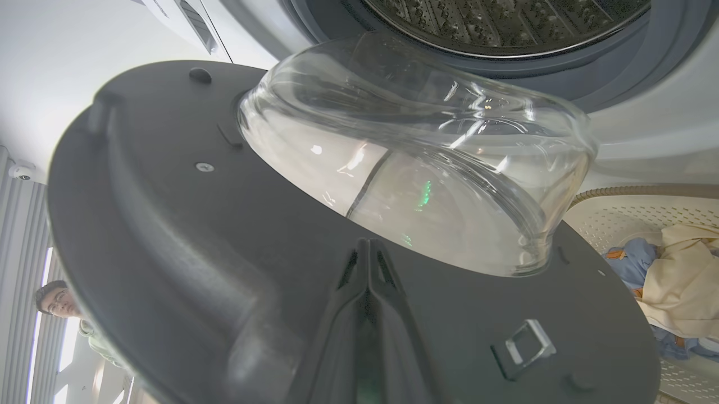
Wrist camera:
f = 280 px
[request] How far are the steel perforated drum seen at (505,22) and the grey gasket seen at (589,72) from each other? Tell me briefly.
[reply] Looks like 0.154 metres.
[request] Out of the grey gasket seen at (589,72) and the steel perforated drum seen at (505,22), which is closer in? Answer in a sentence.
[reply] It's the grey gasket.
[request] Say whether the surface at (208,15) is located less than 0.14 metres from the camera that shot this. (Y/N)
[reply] N
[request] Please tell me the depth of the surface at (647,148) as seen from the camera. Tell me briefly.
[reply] Depth: 0.264 metres.
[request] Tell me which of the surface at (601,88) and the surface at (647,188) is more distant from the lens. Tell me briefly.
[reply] The surface at (647,188), by depth.
